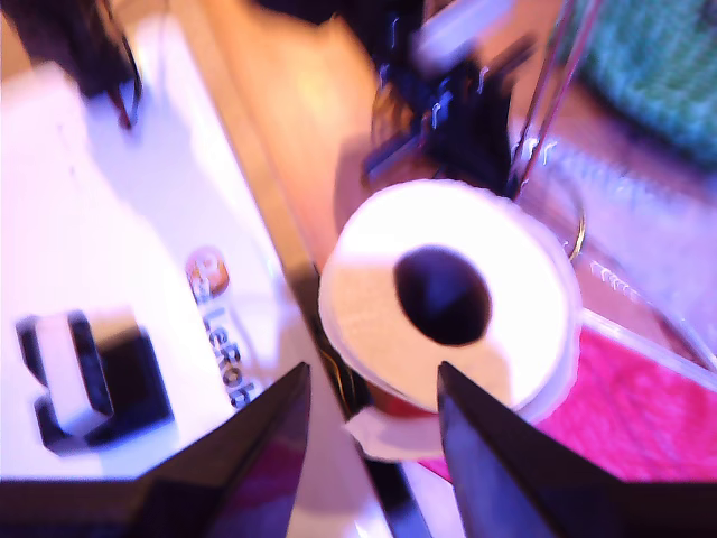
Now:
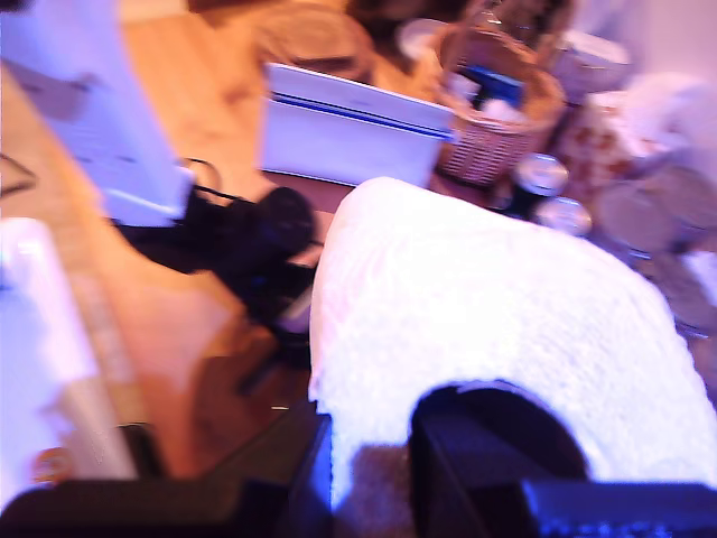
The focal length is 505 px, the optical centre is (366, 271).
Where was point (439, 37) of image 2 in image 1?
out of view
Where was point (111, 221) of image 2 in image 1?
out of view
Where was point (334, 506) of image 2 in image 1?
moved
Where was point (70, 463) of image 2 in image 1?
[222, 264]
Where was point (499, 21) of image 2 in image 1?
out of view
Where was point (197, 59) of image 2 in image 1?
out of view
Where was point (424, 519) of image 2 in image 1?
on the gripper
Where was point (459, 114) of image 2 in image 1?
out of view
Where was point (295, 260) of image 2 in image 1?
out of view
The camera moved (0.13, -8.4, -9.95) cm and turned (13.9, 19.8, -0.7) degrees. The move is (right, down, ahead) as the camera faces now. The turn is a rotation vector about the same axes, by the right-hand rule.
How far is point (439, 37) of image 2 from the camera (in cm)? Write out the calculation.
Match in image 1: out of view, so can't triangulate
Depth ≈ 69.2 cm
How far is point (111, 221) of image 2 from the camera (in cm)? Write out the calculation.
Match in image 1: out of view, so can't triangulate
Depth ≈ 40.0 cm
